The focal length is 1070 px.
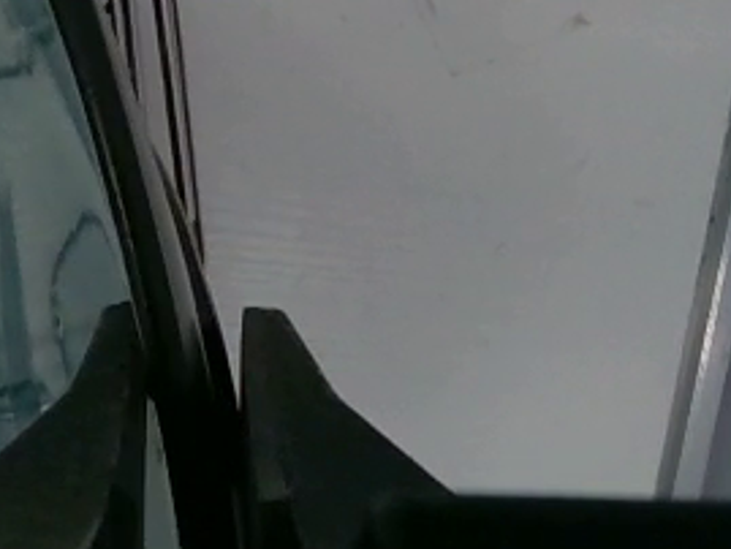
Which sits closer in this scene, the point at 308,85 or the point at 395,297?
the point at 308,85

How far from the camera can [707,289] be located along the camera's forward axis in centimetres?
34.8

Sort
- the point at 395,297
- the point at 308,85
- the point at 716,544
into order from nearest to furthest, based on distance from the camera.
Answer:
the point at 716,544
the point at 308,85
the point at 395,297

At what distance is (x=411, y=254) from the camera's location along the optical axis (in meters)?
0.31

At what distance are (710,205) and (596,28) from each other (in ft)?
0.22

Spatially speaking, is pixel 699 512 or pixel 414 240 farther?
pixel 414 240

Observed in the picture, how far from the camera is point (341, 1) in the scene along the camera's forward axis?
284 millimetres

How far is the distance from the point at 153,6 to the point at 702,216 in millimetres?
173

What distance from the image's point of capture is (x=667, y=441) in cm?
35.8

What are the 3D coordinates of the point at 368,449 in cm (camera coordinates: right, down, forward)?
(0.0, 1.5, 9.5)

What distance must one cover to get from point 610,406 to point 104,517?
0.29 m

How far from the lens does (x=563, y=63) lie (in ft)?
1.00

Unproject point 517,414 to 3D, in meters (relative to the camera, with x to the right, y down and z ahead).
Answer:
(0.045, 0.042, 0.340)

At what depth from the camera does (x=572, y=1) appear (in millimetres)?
299

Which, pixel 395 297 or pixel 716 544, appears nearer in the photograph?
pixel 716 544

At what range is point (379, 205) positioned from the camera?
30.7 centimetres

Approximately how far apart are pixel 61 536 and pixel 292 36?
0.23 m

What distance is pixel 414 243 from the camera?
1.029ft

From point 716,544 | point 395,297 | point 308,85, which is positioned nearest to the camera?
point 716,544

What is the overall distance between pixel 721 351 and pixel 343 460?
11.33 inches

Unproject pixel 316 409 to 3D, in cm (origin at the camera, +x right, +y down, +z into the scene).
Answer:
(-0.5, 1.3, 10.4)

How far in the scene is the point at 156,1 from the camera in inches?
10.70
